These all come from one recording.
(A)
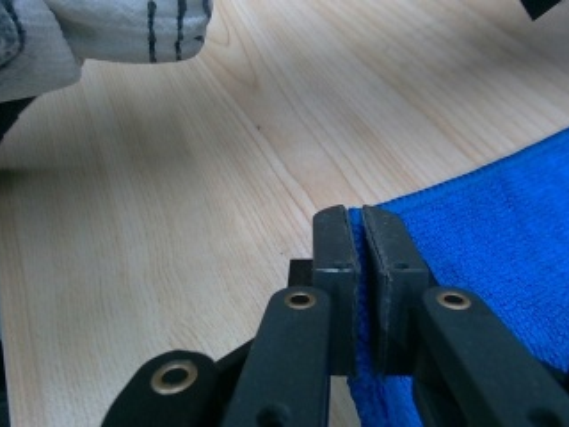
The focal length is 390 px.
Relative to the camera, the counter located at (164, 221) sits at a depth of 16.0cm.
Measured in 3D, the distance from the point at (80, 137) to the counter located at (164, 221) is 7.0cm.
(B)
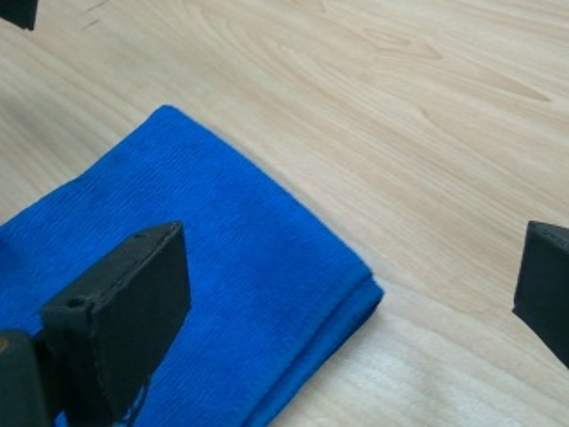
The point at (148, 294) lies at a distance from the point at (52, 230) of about 14.0cm.
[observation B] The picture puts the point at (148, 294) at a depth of 7.3cm.
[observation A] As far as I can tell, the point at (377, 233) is 8.9cm from the camera.
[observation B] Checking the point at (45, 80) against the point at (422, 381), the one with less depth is the point at (422, 381).
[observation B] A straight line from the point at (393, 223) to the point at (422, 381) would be 7.3cm long.
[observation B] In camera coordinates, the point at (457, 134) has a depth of 21.2cm.
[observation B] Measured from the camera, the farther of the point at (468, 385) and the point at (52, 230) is the point at (52, 230).
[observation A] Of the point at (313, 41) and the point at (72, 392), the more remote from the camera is the point at (313, 41).
